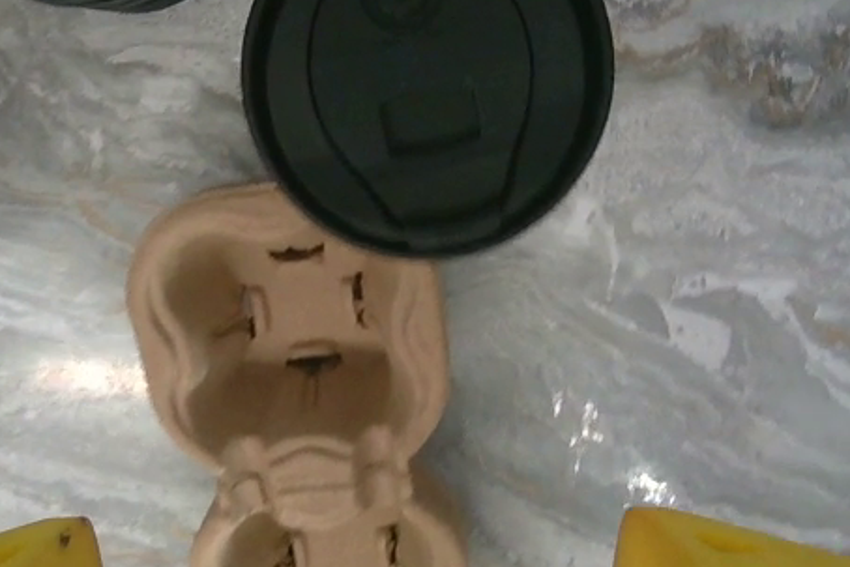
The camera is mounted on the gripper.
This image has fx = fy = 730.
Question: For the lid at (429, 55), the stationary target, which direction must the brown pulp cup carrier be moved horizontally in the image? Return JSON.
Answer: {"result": "right"}

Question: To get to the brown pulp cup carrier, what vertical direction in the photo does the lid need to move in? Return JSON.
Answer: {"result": "down"}

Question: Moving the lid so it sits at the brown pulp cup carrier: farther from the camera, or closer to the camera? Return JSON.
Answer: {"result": "farther"}

